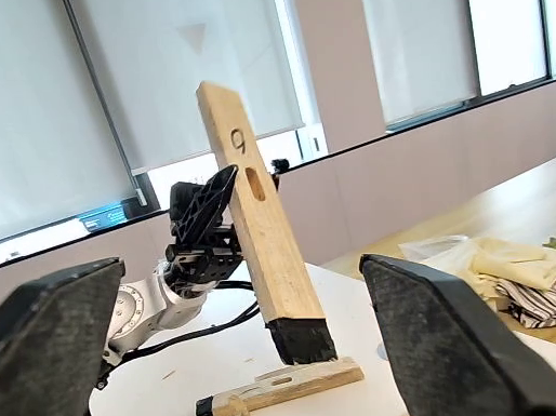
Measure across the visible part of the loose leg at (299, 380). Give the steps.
True span ≈ 24.8 cm
Edge pixels: (195, 410), (357, 364)
Span in the image = √((357 - 195)² + (410 - 364)²) = 168 px
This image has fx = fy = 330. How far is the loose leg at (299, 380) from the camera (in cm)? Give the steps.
Depth = focal length × true span / span in the image = 330 × 24.8 / 168 = 48.7 cm
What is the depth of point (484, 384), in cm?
5.5
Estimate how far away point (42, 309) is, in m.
0.07
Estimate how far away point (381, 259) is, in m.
0.09
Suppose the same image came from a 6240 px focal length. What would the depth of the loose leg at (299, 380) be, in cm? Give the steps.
Depth = focal length × true span / span in the image = 6240 × 24.8 / 168 = 921.1 cm
